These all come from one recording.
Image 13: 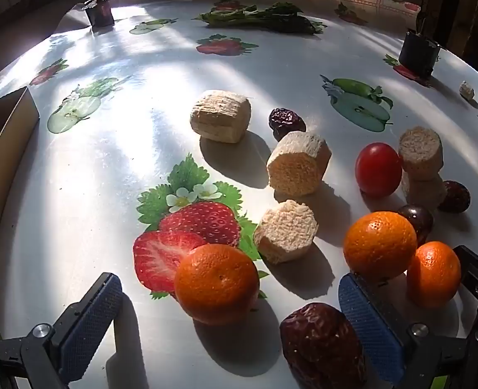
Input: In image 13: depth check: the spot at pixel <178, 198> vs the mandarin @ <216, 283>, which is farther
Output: The spot at pixel <178, 198>.
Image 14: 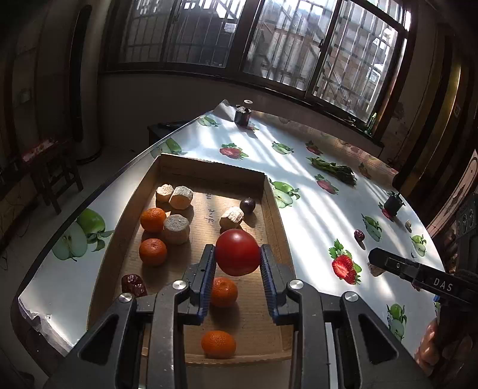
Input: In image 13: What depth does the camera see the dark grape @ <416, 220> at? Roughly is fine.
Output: 110mm.
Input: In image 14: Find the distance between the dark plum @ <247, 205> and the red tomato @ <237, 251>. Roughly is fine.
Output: 187mm.
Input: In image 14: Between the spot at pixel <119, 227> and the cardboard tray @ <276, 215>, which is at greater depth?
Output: The cardboard tray @ <276, 215>.
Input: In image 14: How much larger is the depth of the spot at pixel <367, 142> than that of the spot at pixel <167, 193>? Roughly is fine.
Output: 902mm.
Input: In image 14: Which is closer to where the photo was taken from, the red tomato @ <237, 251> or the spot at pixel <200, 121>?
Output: The red tomato @ <237, 251>.
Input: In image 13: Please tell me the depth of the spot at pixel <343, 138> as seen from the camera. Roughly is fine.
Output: 174mm.
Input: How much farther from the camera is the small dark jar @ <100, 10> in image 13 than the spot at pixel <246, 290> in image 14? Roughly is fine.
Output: 193mm.
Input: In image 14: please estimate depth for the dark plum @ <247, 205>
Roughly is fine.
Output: 290mm.
